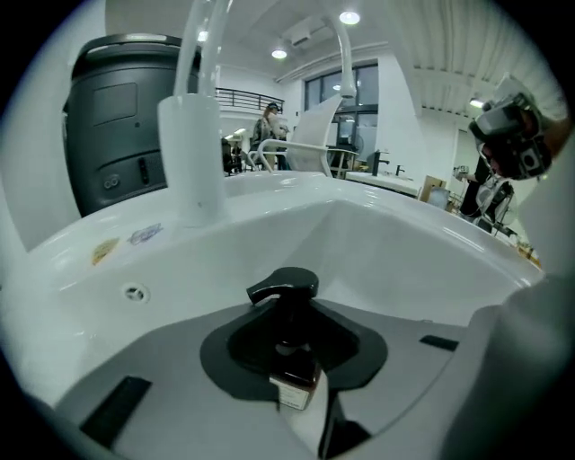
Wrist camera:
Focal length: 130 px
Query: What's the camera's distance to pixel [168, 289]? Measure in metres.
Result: 0.089 m
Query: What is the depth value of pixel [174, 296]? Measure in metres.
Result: 0.093 m
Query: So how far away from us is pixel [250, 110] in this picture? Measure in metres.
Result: 4.682 m
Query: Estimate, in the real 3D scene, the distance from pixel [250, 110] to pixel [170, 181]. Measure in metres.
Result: 7.193 m
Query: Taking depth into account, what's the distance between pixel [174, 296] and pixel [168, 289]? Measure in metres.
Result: 0.008 m
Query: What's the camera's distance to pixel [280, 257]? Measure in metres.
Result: 0.165 m
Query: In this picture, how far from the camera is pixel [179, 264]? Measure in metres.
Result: 0.094 m
